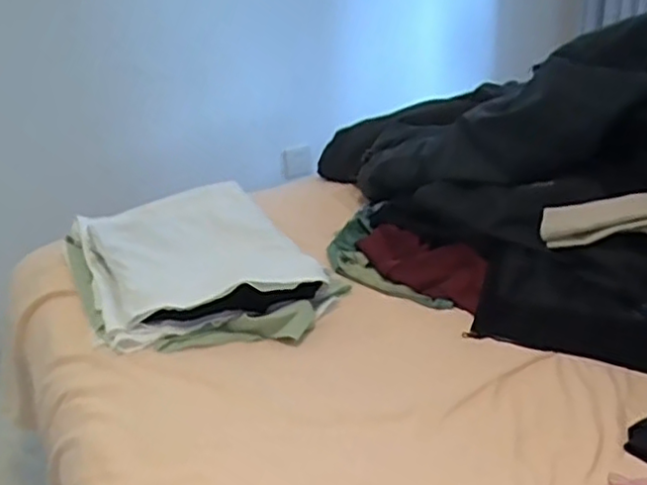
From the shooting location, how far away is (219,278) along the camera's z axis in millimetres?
961

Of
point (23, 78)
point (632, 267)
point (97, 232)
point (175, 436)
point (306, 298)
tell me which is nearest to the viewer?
point (175, 436)

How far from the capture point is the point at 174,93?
7.411ft

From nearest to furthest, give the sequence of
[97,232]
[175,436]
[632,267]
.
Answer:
1. [175,436]
2. [632,267]
3. [97,232]

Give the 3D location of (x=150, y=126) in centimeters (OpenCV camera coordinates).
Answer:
(-59.6, -40.2, 230.7)

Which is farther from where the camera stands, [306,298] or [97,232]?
[97,232]

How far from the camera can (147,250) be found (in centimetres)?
102.1

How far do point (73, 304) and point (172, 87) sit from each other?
1.38m

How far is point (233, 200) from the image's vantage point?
116.6 cm

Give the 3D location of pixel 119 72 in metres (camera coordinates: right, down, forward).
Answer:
(-0.669, -0.555, 2.186)

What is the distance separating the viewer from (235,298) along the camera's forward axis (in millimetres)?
915

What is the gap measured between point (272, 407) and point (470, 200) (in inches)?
17.48

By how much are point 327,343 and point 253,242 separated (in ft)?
0.76

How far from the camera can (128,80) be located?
86.78 inches

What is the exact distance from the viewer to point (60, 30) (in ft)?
6.79

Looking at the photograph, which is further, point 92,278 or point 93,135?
point 93,135

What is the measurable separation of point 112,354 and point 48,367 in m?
0.14

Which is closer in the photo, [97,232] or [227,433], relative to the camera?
[227,433]

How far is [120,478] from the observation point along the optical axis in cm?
71.2

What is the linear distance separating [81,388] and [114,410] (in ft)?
0.28

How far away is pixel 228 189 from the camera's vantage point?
1216 millimetres

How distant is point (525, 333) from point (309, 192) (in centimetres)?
53.7

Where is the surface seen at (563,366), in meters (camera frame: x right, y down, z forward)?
(0.301, 0.156, 0.839)
